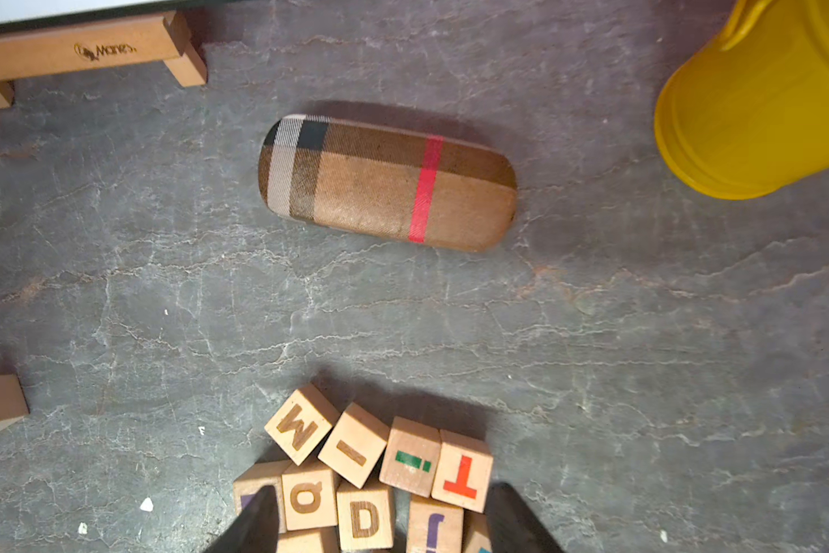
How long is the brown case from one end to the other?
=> approximately 158 mm
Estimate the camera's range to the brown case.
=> approximately 223 mm
